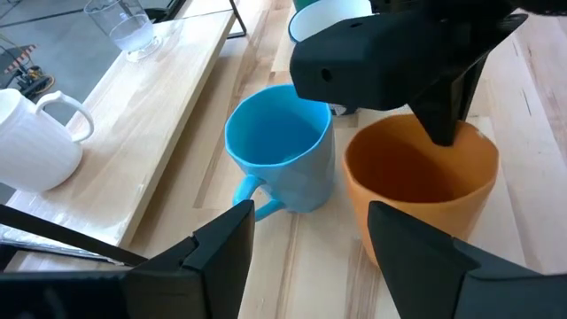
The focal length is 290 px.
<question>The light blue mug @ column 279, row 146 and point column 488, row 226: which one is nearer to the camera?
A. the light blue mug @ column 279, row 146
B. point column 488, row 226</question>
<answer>B</answer>
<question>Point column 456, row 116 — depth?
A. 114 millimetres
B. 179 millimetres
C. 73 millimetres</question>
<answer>B</answer>
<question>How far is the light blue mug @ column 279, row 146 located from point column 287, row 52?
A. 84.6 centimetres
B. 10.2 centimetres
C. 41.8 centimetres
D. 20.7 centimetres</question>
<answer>D</answer>
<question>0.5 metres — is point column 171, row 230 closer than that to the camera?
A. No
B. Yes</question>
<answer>B</answer>
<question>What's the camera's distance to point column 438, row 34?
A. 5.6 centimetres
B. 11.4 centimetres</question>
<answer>B</answer>
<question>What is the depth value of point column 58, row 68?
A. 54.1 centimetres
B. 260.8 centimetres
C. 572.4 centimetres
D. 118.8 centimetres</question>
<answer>B</answer>
